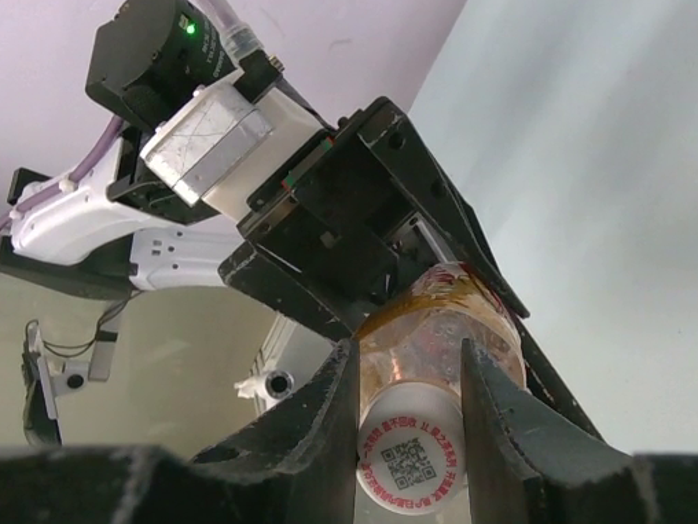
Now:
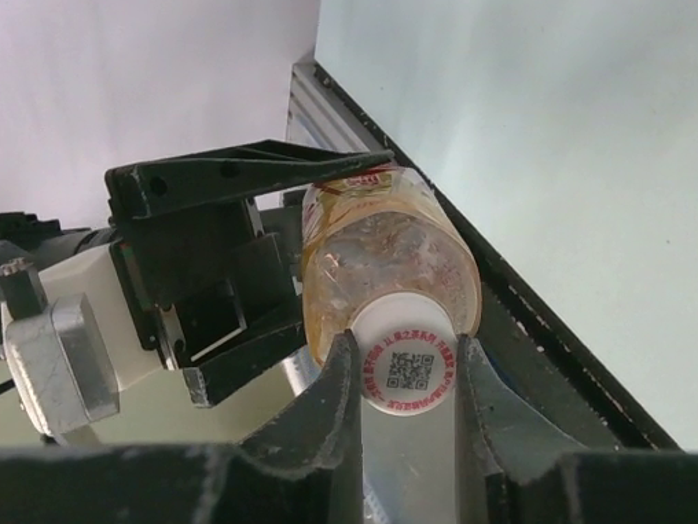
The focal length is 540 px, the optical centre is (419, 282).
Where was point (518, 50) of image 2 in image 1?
[583, 166]
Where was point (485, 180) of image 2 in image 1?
[527, 263]
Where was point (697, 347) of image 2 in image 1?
[689, 425]
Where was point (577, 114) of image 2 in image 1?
[622, 222]
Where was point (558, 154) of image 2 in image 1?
[599, 250]
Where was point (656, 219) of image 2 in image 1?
[672, 313]
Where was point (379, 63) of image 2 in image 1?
[455, 155]
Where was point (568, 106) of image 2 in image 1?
[615, 214]
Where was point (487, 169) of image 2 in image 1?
[531, 254]
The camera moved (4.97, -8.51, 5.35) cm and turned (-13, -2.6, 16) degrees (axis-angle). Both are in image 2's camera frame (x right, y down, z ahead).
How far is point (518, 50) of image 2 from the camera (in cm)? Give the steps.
In image 1: (583, 166)
Lens distortion: small
Corrected for the turn = (583, 166) rotated by (13, 2.6, -16) degrees = (565, -23)
Shift in y = -23 − 50 = -73 px
Pixels from centre = -23 − 282 = -305 px
Depth = (focal length × move down − pixels from centre × move ahead) ÷ shift = (540 × (-8.51) − (-305) × 5.35) ÷ (-73) = (-4595.4 − (-1631.75)) ÷ (-73) = -2963.65 ÷ (-73) = 40.6 cm
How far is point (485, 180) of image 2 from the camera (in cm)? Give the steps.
In image 1: (527, 263)
Lens distortion: small
Corrected for the turn = (527, 263) rotated by (13, 2.6, -16) degrees = (530, 103)
Shift in y = 103 − 180 = -77 px
Pixels from centre = 103 − 282 = -179 px
Depth = (focal length × move down − pixels from centre × move ahead) ÷ shift = (540 × (-8.51) − (-179) × 5.35) ÷ (-77) = (-4595.4 − (-957.65)) ÷ (-77) = -3637.75 ÷ (-77) = 47.2 cm
